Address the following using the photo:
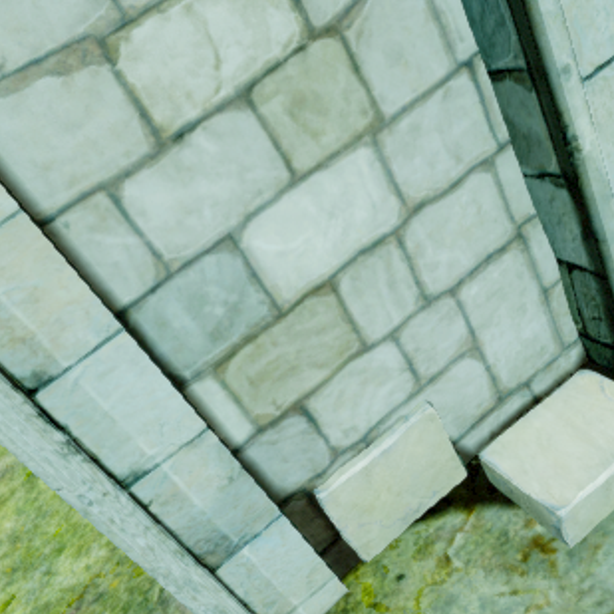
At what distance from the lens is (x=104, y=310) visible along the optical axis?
5.94ft

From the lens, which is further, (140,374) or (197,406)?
(197,406)

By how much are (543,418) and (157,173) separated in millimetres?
1703

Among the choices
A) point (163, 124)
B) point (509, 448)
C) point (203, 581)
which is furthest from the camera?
point (509, 448)

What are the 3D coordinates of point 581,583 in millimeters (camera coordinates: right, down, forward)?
(927, 937, 2093)

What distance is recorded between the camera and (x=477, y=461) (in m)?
2.68

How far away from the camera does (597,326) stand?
2563mm

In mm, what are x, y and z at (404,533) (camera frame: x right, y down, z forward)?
(406, 950, 2606)

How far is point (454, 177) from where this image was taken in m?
2.23

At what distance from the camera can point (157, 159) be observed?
1.82 meters

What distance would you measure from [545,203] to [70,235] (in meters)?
1.64

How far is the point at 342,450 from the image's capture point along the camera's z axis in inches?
95.3

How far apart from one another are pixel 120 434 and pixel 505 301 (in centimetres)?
153

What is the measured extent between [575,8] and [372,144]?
679 mm

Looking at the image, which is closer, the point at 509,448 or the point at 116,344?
the point at 116,344

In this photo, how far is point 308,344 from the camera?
7.23 feet

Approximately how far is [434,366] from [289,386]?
0.62 meters

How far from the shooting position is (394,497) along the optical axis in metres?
2.52

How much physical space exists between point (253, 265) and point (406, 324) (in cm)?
65

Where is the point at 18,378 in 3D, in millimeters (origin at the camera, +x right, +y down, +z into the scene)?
(-800, 203, 1771)

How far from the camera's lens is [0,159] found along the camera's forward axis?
5.50 feet

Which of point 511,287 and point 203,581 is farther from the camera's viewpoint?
point 511,287

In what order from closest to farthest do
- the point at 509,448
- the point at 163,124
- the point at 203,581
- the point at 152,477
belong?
the point at 163,124 → the point at 152,477 → the point at 203,581 → the point at 509,448
